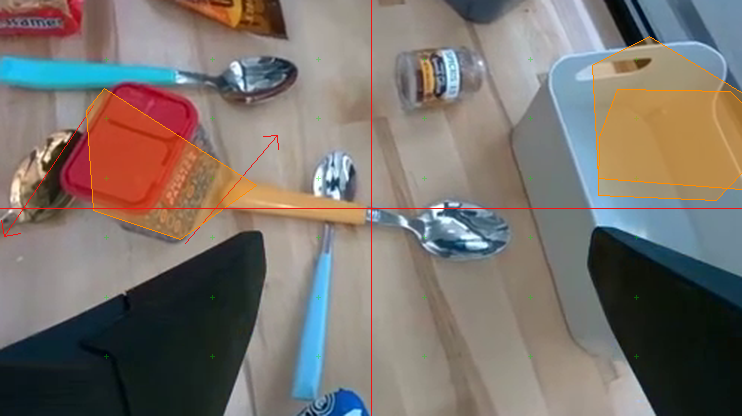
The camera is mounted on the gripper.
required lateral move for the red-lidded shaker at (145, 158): left
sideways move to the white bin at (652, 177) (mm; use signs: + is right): +190
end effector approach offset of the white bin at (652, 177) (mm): 259
